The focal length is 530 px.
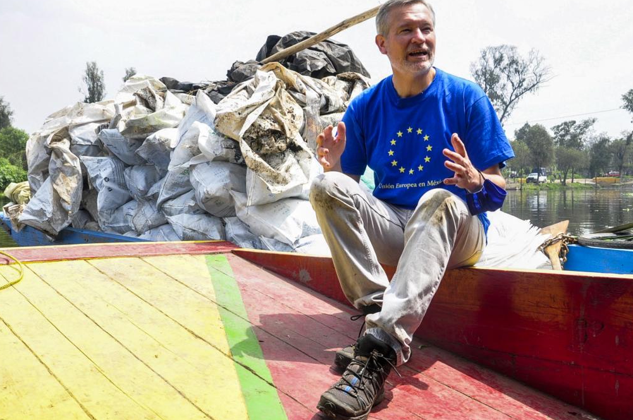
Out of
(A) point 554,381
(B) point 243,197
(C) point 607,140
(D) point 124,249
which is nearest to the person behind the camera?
(A) point 554,381

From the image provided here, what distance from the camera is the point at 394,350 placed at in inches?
51.6

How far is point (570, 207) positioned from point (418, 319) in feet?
62.9

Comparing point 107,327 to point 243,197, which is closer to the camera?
point 107,327

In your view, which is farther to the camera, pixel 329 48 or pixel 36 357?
pixel 329 48

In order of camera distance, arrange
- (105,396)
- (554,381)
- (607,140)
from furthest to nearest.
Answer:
(607,140) → (554,381) → (105,396)

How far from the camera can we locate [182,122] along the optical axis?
3.67 m

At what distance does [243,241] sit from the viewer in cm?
315

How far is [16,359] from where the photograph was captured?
1.29 meters

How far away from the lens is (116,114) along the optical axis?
4.12 meters

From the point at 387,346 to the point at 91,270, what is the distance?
1310mm

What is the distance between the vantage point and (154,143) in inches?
143

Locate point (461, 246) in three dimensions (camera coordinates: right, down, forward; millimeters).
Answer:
(418, 104, 1542)

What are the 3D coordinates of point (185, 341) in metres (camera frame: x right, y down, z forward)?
(-0.37, 0.37, 1.49)

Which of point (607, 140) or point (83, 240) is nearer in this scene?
point (83, 240)

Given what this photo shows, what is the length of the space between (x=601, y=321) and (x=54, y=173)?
394 centimetres

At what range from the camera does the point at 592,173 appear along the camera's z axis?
4742cm

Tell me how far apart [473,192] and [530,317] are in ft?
1.18

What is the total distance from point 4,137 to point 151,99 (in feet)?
140

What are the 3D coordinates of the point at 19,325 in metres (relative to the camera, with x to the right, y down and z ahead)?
(-0.85, 0.33, 1.51)

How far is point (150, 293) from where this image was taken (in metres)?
1.89

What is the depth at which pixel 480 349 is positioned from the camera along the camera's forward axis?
1.57 meters
